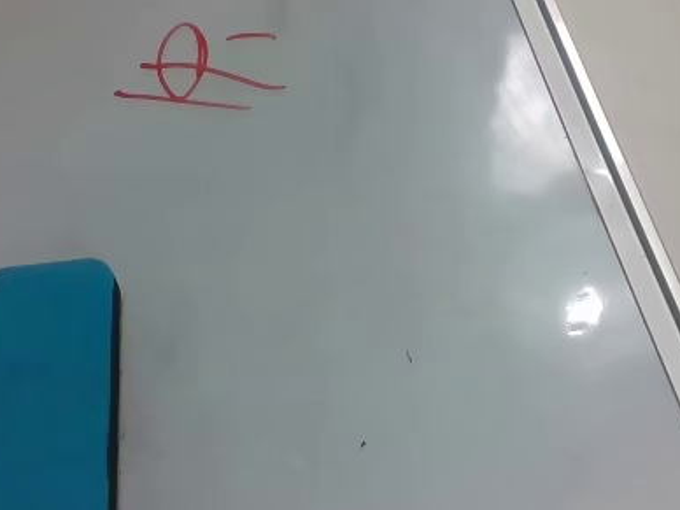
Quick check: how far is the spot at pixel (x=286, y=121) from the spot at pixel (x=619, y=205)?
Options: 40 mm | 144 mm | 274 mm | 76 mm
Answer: 144 mm
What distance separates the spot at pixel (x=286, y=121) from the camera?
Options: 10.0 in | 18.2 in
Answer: 18.2 in
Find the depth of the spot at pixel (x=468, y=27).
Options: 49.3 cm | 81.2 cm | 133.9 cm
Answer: 49.3 cm
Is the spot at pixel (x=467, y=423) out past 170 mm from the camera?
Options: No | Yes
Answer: Yes
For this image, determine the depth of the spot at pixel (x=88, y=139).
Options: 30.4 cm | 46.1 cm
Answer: 46.1 cm
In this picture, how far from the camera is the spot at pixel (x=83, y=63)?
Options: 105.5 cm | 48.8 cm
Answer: 48.8 cm
